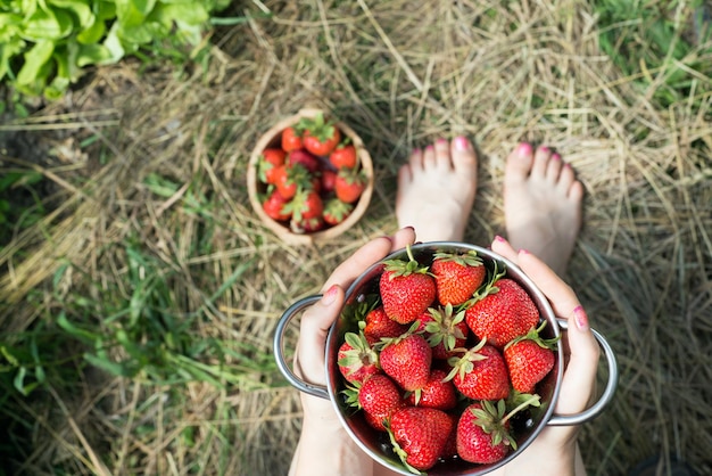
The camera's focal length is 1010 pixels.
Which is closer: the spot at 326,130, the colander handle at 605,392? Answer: The colander handle at 605,392
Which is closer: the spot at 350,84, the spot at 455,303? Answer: The spot at 455,303
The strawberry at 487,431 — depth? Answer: 68.7 cm
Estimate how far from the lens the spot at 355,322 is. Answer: 75.8 cm
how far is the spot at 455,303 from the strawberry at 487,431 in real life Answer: 9.6 cm
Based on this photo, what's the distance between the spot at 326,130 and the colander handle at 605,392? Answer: 37.1 cm
